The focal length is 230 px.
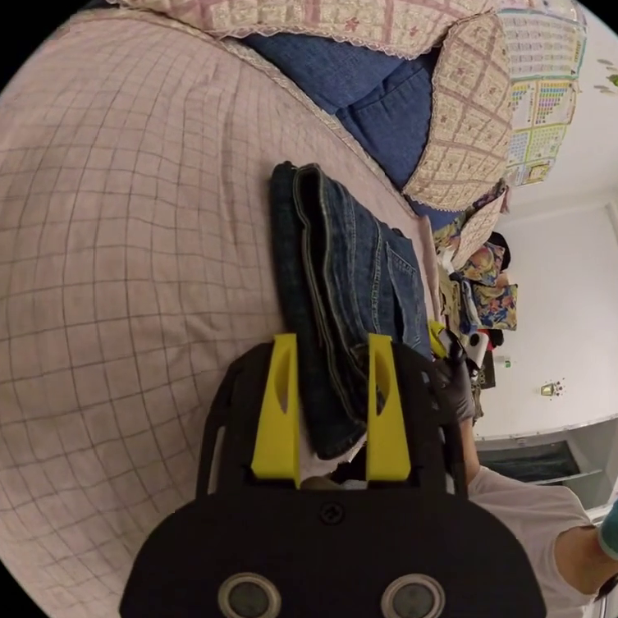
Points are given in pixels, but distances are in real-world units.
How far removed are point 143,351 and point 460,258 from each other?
124.85 inches

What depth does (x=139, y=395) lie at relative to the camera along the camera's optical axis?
0.135 meters

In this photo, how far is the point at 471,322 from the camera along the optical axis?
1655 millimetres

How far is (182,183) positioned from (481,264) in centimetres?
395.9

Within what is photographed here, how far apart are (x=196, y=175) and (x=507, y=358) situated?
5236 millimetres

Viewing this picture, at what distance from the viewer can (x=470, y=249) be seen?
2466 mm

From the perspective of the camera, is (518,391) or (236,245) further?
(518,391)

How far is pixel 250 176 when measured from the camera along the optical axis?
28.0 cm

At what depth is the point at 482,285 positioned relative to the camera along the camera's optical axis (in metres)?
3.190

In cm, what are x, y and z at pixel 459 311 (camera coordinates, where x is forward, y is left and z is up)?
(175.5, -131.2, 0.6)

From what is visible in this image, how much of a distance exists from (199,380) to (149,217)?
0.148m

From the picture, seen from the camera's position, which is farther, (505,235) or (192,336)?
(505,235)

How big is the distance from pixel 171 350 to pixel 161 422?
0.056 metres

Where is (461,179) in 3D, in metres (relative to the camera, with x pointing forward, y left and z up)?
(1.120, -0.915, 0.842)

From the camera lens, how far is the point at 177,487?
128 millimetres

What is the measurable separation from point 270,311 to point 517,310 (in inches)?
185.97

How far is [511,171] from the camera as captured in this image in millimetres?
1797

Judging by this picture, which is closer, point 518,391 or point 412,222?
point 412,222

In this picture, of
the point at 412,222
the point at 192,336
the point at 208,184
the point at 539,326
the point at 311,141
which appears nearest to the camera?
the point at 192,336

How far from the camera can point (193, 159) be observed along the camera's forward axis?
0.215 metres

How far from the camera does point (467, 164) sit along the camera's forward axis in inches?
39.76

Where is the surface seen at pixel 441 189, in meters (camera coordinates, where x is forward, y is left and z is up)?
(1.133, -0.762, 0.736)

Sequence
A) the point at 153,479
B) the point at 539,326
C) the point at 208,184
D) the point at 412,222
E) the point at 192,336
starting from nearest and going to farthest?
the point at 153,479, the point at 192,336, the point at 208,184, the point at 412,222, the point at 539,326
